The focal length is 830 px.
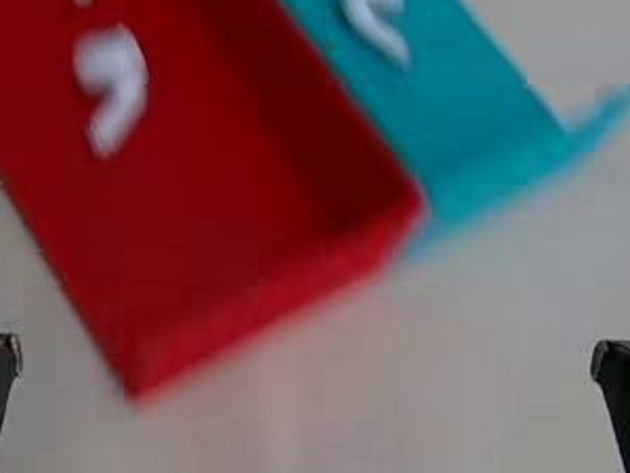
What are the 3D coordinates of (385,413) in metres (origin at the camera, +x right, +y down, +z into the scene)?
(0.017, 0.044, 0.204)

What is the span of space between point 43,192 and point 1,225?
0.01 metres

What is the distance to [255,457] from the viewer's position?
0.629ft

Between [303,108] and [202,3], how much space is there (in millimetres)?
48

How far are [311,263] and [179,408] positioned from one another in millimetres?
47

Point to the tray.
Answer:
[217,217]

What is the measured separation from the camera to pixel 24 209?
0.21m

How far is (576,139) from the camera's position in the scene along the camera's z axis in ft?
0.82

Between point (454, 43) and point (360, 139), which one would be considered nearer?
point (360, 139)

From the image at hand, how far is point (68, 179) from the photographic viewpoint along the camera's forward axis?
21.5 cm

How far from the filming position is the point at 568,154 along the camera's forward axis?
251 mm

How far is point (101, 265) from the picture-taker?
20.5cm

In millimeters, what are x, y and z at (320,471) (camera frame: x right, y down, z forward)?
(1, 56, 193)

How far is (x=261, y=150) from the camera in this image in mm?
232

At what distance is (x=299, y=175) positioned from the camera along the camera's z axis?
0.23 metres

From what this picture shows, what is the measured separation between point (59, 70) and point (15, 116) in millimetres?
20
